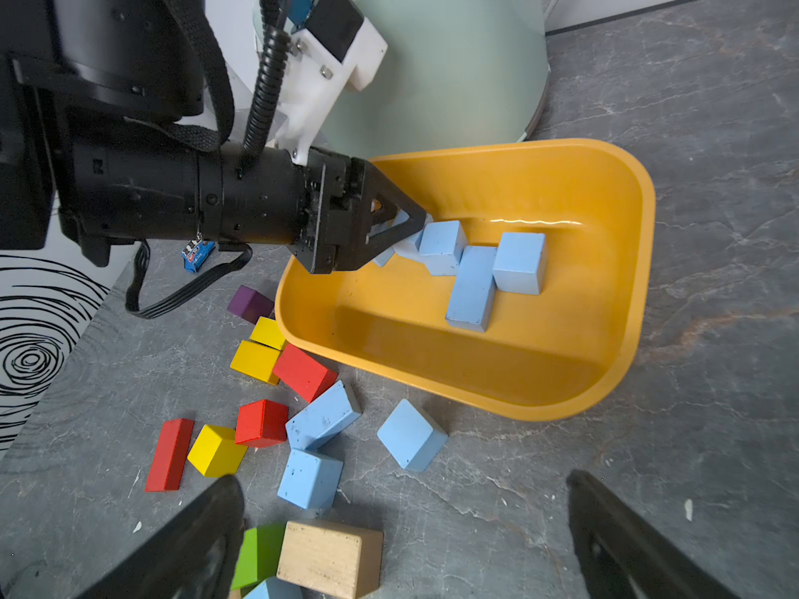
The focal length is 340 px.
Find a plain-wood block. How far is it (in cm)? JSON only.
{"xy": [329, 562], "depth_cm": 20.3}
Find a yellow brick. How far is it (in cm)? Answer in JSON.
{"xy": [215, 456], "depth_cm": 27.9}
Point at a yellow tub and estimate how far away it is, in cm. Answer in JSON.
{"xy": [552, 356], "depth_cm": 22.1}
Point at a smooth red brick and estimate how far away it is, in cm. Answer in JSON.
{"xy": [166, 472], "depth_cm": 31.3}
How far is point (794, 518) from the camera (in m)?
0.15
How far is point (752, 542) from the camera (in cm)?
15.4
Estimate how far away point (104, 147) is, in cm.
14.8
